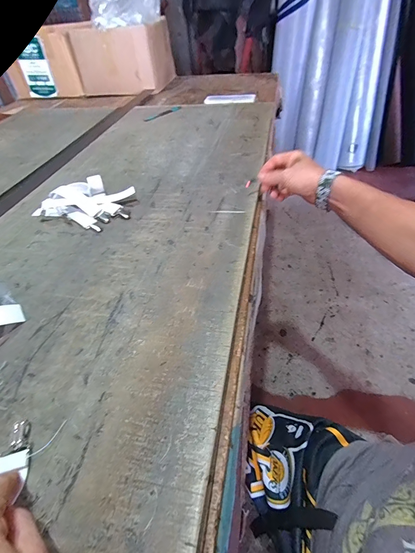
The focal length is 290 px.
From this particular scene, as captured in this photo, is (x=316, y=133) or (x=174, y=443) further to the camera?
(x=316, y=133)

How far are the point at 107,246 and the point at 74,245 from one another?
2.36 inches

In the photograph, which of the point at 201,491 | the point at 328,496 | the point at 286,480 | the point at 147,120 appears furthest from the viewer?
the point at 147,120

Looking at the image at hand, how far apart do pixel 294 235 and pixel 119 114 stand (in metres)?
1.156

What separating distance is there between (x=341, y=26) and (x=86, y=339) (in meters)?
2.422

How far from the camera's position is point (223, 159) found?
694 millimetres

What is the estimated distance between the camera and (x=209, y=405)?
0.281 metres

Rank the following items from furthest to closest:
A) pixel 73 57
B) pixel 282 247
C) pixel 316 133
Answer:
pixel 316 133 → pixel 282 247 → pixel 73 57

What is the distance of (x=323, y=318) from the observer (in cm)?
133.2

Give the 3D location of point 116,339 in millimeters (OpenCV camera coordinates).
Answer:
(-110, 75, 347)

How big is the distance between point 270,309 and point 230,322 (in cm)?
107.0

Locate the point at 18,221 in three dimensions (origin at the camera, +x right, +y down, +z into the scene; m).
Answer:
(-0.373, -0.107, 0.566)

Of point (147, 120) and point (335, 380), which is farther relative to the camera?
point (335, 380)

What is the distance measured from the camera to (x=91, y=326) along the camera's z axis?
0.365 meters

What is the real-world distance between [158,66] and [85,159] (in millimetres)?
790

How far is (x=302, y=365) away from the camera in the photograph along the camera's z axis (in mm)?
1175

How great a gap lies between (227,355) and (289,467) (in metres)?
0.313

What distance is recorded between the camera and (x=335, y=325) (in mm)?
1302

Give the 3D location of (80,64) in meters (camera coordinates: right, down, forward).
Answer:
(-0.543, -0.910, 1.234)

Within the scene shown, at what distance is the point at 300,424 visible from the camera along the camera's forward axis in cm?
53.6

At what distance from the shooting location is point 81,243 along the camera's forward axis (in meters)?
0.500

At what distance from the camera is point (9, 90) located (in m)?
1.497

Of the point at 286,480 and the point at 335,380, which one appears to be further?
the point at 335,380
